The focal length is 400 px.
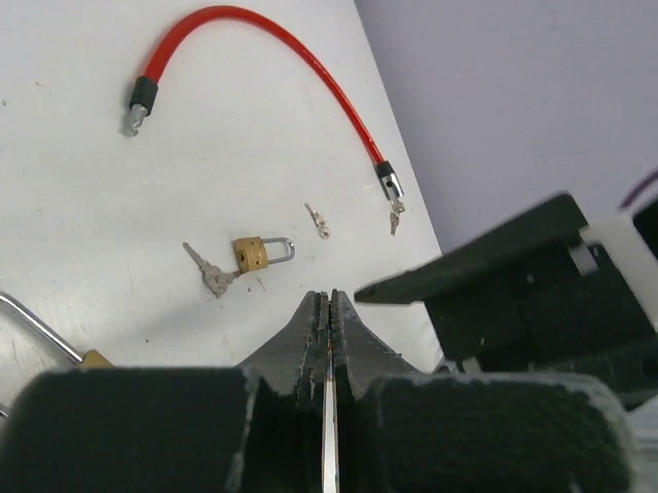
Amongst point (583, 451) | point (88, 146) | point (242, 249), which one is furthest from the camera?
point (242, 249)

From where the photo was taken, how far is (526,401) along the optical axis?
32mm

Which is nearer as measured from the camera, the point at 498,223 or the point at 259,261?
the point at 259,261

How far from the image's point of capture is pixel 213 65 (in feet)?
1.29

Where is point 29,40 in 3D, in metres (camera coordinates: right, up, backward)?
(-0.194, 0.136, -0.259)

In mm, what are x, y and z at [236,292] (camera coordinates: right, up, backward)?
(-79, -36, -346)

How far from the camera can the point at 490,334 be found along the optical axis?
0.735 ft

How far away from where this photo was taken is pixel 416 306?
627mm

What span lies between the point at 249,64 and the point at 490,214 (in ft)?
1.69

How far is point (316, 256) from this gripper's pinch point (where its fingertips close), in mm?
301

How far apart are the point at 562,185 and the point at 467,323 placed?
575 mm

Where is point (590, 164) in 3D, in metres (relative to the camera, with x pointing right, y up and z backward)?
(0.430, 0.142, -0.657)

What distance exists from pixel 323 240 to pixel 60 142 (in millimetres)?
275

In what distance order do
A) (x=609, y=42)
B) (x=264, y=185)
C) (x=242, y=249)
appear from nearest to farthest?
(x=242, y=249)
(x=264, y=185)
(x=609, y=42)

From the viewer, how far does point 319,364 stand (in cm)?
8.3

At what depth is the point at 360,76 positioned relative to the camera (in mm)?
683

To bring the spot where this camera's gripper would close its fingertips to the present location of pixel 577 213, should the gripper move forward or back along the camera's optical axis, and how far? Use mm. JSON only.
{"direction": "forward", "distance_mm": 51}

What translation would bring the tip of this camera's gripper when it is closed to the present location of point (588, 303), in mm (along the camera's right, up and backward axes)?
(129, -8, -50)

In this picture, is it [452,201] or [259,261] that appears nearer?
[259,261]

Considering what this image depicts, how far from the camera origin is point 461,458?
0.098ft

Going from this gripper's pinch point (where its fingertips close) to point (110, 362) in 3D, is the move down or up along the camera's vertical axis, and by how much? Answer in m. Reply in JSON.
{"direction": "down", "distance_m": 0.052}

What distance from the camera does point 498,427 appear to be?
31 mm

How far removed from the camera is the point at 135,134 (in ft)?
0.97

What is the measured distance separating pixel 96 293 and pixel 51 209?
0.189 ft

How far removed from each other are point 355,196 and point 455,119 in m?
0.32

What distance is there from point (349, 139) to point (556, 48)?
1.253ft

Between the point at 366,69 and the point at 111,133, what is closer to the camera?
the point at 111,133
